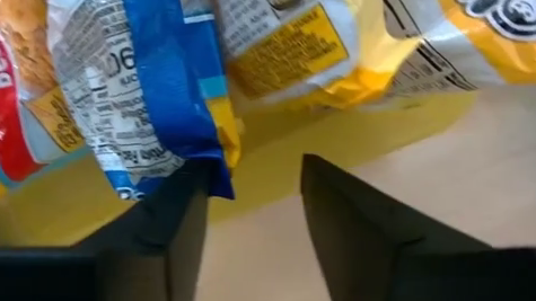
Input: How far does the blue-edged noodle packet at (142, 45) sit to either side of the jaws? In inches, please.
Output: Left: 1.2 in.
